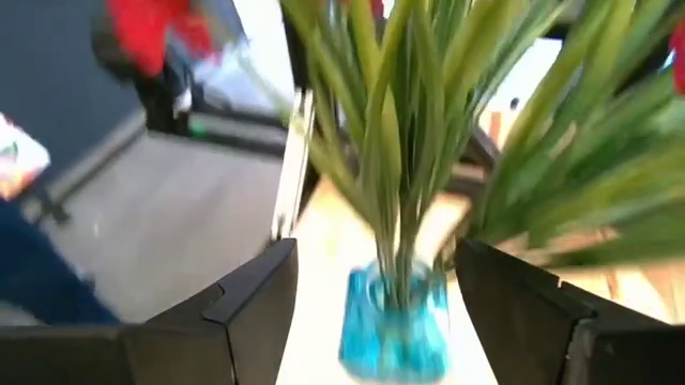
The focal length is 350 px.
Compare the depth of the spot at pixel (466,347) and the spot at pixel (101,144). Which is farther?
the spot at pixel (101,144)
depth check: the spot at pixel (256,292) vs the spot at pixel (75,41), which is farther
the spot at pixel (75,41)
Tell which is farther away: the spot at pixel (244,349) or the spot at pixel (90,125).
the spot at pixel (90,125)
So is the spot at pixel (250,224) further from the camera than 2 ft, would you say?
yes
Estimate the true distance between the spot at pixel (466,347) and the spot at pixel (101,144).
7.2 ft
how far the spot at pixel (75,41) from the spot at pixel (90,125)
1.3 ft
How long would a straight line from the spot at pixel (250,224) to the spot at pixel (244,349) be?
5.1 ft
